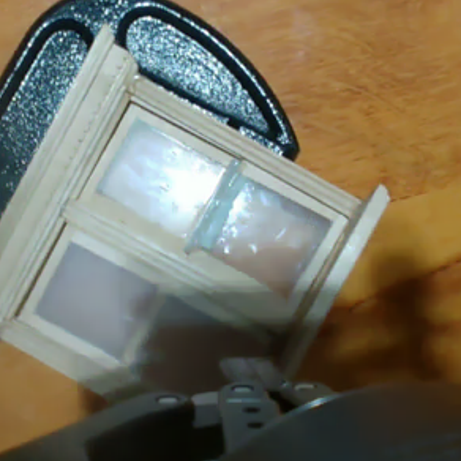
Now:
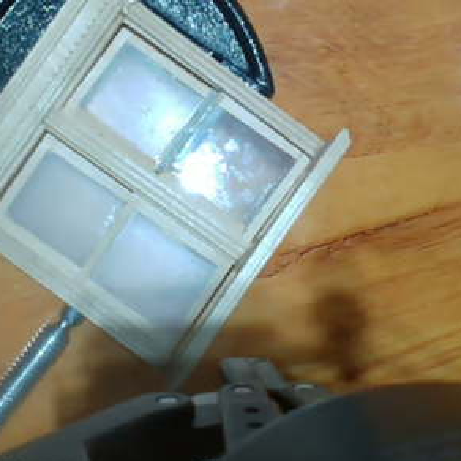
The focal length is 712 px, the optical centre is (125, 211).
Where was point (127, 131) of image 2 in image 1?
[149, 212]
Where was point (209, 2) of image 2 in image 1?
[218, 65]
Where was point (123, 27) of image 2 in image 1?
[131, 105]
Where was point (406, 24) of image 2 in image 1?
[431, 53]
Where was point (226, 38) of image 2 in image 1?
[241, 100]
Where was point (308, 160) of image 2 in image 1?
[346, 220]
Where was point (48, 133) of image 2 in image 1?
[67, 225]
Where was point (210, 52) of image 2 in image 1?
[226, 119]
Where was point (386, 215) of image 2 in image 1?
[434, 258]
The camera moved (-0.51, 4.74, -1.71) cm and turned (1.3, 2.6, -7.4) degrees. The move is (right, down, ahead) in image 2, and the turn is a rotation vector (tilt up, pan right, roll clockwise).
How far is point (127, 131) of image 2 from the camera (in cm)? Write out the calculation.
Same point in image 1: (149, 212)
Lens distortion: small
Without the rotation = (149, 212) rotated by (-1.3, -2.6, 7.4) degrees = (115, 229)
Disparity in y = 229 - 131 = 98 px
Pixels from centre = 229 - 211 = 18 px
Depth = (focal length · move down - pixels from centre · move ahead) / disparity = (712 · 4.74 - 18 · (-1.71)) / 98 = (3374.88 - (-30.78)) / 98 = 3405.66 / 98 = 34.8 cm
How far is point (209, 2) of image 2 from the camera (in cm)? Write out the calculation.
Same point in image 1: (218, 65)
Lens distortion: small
Without the rotation = (218, 65) rotated by (-1.3, -2.6, 7.4) degrees = (202, 93)
Disparity in y = 93 - 2 = 91 px
Pixels from centre = 93 - 211 = -118 px
Depth = (focal length · move down - pixels from centre · move ahead) / disparity = (712 · 4.74 - (-118) · (-1.71)) / 91 = (3374.88 - 201.78) / 91 = 3173.1 / 91 = 34.9 cm
